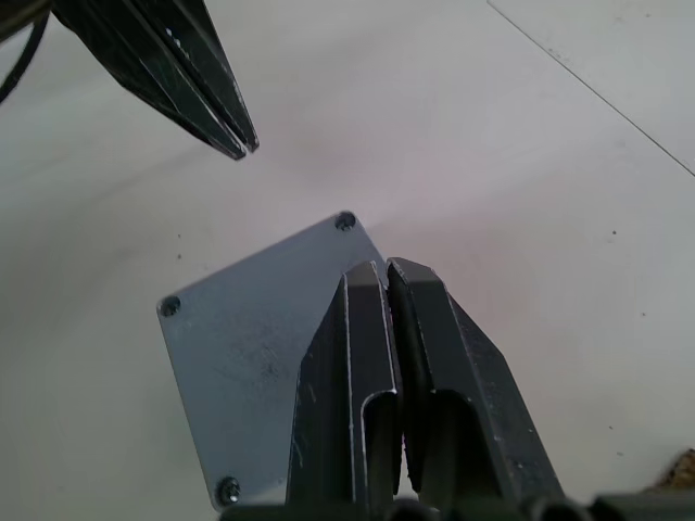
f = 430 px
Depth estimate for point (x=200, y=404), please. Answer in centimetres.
Approximately 12.4cm
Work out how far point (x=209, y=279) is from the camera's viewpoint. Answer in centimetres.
Approximately 14.2cm
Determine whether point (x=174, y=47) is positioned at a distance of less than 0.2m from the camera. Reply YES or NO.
YES
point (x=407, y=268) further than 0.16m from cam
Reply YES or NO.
NO
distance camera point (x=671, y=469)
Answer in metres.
Approximately 0.151m
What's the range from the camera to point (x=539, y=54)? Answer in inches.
Approximately 10.6in
